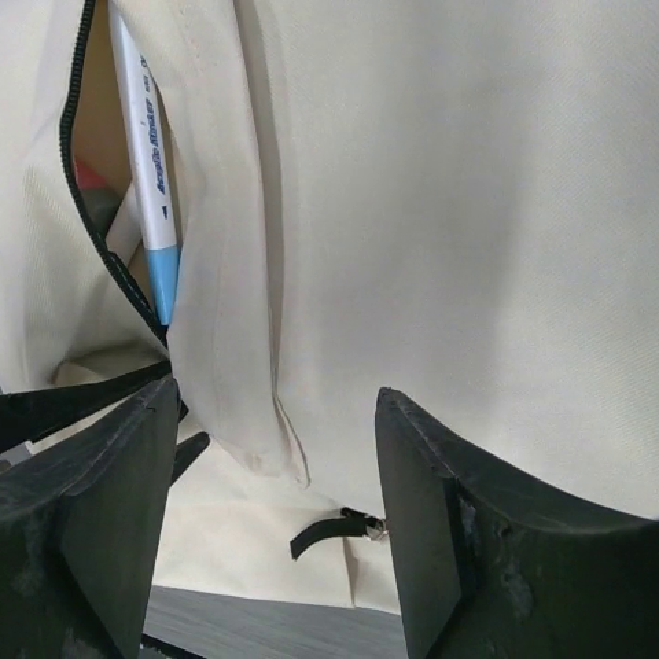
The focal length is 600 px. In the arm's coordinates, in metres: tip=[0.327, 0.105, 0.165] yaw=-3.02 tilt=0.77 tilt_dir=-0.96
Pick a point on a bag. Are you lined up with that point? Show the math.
Bag: at (518, 195)
Where the gripper would land if lowered straight down: (356, 340)
Gap right in the image ≈ 0.050 m
Gap up in the image ≈ 0.050 m
Image right, in the arm's axes = (cos(yaw), sin(yaw)) = (cos(-3.02), sin(-3.02)) = (-0.993, -0.121)
Image up, in the arm's axes = (-sin(yaw), cos(yaw)) = (0.121, -0.993)
Move = gap right · image right + gap up · image up = 0.050 · (-0.993, -0.121) + 0.050 · (0.121, -0.993) = (-0.044, -0.056) m
Goal = tip + move = (0.327, 0.105) + (-0.044, -0.056) = (0.283, 0.049) m
Length of the move = √((-0.044)² + (-0.056)²) = 0.071 m
Lined up (within 0.02 m)? 0.071 ≥ 0.02, so no
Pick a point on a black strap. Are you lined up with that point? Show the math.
Black strap: at (339, 525)
Where the gripper would land if lowered straight down: (356, 340)
Gap right in the image ≈ -0.021 m
Gap up in the image ≈ -0.105 m
Image right, in the arm's axes = (cos(yaw), sin(yaw)) = (cos(-3.02), sin(-3.02)) = (-0.993, -0.121)
Image up, in the arm's axes = (-sin(yaw), cos(yaw)) = (0.121, -0.993)
Move = gap right · image right + gap up · image up = -0.021 · (-0.993, -0.121) + (-0.105) · (0.121, -0.993) = (0.008, 0.107) m
Goal = tip + move = (0.327, 0.105) + (0.008, 0.107) = (0.335, 0.212) m
Length of the move = √(0.008² + 0.107²) = 0.107 m
Lined up (within 0.02 m)? 0.107 ≥ 0.02, so no
